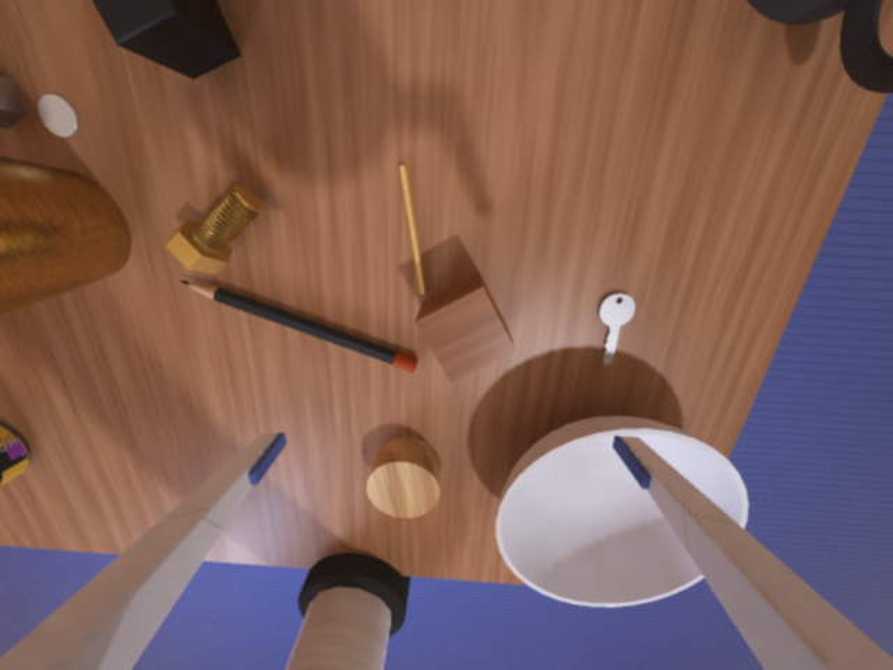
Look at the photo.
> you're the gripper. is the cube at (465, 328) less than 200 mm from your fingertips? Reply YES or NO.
YES
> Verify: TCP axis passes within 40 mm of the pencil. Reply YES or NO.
NO
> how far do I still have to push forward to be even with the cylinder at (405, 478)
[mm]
93
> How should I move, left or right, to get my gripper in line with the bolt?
left
